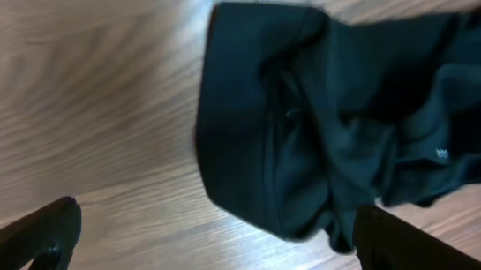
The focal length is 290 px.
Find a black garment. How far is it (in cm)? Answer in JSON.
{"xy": [356, 80], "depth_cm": 21.8}
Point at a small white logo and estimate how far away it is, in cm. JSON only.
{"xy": [442, 153], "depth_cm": 17.3}
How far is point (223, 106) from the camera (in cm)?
23.0
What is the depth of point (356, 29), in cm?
22.4
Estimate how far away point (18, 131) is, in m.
0.22
